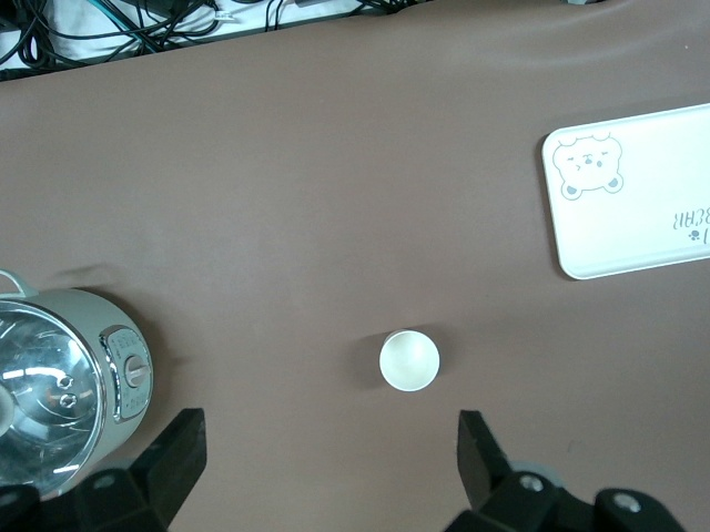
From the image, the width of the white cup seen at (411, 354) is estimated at 7.6 cm.
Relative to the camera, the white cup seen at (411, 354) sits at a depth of 56.2 cm.
